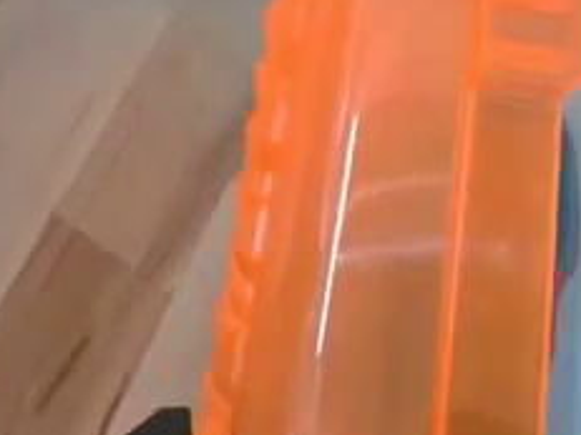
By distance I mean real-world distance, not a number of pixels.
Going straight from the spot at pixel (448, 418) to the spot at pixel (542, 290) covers 1.7 cm.
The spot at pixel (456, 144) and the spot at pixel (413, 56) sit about 1.2 cm from each other.
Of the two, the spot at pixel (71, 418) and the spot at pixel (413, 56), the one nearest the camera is the spot at pixel (413, 56).
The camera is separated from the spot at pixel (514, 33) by 9.9 cm.
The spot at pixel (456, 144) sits 9.3 cm from the camera.
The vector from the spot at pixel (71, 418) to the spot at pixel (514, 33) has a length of 16.2 cm.
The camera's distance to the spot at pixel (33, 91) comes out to 23.7 cm.
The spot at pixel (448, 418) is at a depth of 8.1 cm.
